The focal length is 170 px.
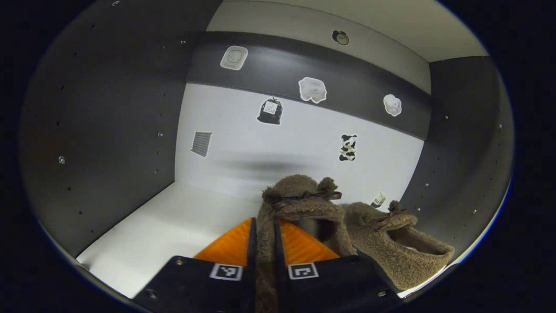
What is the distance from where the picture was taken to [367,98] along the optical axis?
0.767 feet

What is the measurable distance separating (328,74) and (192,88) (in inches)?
8.64

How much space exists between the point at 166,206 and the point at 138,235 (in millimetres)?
81

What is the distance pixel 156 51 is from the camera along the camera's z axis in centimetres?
11.5

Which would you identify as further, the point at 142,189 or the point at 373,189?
the point at 373,189

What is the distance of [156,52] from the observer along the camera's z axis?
0.118 meters

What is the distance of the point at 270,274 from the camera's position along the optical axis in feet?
0.248

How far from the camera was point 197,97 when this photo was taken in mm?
231

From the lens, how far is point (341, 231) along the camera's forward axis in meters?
0.124

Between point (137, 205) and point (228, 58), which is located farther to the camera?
point (228, 58)

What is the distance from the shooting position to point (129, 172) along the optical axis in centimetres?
14.0

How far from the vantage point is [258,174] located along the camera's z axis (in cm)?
27.2

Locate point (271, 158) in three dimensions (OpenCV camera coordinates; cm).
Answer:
(-0.9, 0.4, 26.4)

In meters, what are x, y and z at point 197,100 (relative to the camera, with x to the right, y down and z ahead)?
(-0.127, -0.101, 0.233)

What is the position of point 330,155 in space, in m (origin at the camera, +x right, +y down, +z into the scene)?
(0.086, 0.000, 0.263)

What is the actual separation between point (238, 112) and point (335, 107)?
0.148m

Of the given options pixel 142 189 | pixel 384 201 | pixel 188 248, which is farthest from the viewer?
pixel 384 201

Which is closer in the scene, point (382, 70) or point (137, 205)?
point (137, 205)

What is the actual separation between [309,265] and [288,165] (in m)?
0.207

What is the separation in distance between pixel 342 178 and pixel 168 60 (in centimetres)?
33.6

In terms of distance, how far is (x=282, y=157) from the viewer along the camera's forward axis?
0.863 feet

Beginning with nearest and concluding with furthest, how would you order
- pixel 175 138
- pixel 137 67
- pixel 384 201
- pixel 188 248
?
pixel 137 67 → pixel 188 248 → pixel 175 138 → pixel 384 201

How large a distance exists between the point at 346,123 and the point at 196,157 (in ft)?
0.840
